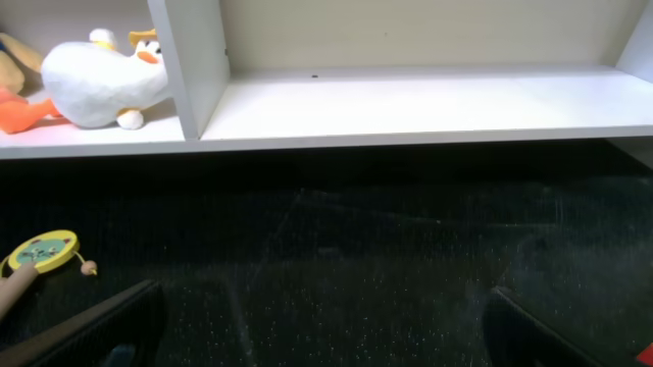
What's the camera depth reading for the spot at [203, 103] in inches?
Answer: 12.3 inches
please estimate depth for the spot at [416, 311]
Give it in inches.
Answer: 10.3 inches
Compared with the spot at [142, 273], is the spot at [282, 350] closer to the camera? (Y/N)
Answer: Y
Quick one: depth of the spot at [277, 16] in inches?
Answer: 16.1 inches
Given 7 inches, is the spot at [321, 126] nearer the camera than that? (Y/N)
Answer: N
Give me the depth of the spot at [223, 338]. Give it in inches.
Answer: 9.6 inches
